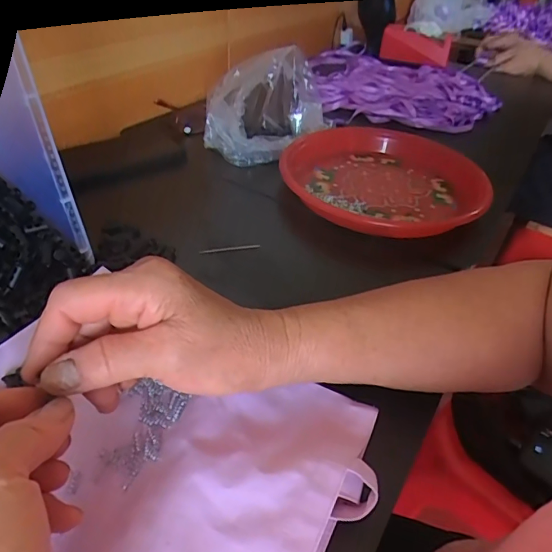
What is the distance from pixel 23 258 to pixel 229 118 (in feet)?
0.94

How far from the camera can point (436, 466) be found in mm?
618

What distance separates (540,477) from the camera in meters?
0.56

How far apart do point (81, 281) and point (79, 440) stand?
114mm

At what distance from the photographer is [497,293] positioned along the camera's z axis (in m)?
0.31

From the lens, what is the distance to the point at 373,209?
1.637 ft

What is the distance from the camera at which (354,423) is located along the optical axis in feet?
0.95

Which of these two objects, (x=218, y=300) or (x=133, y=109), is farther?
(x=133, y=109)

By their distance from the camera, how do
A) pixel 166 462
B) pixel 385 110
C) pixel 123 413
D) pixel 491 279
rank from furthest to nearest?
pixel 385 110 > pixel 491 279 > pixel 123 413 > pixel 166 462

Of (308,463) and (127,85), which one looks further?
(127,85)

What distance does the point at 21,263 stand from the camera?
355 millimetres

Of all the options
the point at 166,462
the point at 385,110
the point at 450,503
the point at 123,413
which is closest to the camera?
the point at 166,462

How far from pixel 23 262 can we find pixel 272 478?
0.26 metres

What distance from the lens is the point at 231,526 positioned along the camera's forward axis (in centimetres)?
22.6

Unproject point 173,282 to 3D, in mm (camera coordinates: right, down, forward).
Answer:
(-50, 3, 218)

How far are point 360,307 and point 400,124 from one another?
510 millimetres

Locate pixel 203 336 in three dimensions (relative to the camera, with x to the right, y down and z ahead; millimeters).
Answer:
(-35, 29, 216)

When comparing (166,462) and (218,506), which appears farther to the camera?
(166,462)

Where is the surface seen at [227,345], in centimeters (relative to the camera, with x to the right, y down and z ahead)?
(-2.4, 3.5, 22.5)

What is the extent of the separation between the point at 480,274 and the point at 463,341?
73mm

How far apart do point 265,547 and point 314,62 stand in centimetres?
94.4

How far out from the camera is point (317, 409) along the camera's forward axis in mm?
298

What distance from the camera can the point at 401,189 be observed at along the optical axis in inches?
21.30
